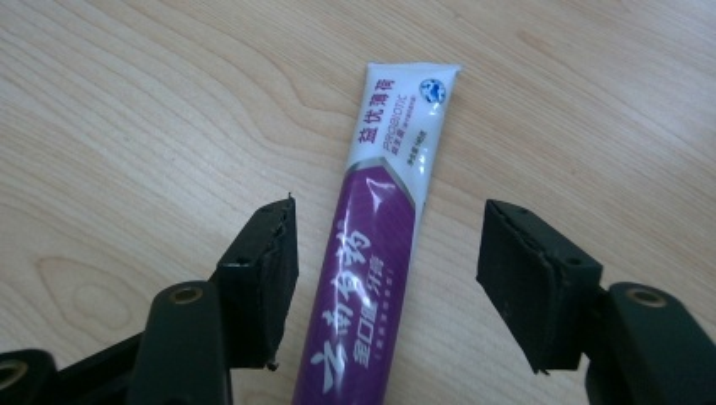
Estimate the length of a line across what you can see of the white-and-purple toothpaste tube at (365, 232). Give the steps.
Actual size ≈ 3.4 cm
Edge pixels: (333, 225), (414, 243)
Size in the image = √((414 - 333)² + (243 - 225)²) = 83 px
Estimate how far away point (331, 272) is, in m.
0.134
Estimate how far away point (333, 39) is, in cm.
19.3
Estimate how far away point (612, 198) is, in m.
0.177
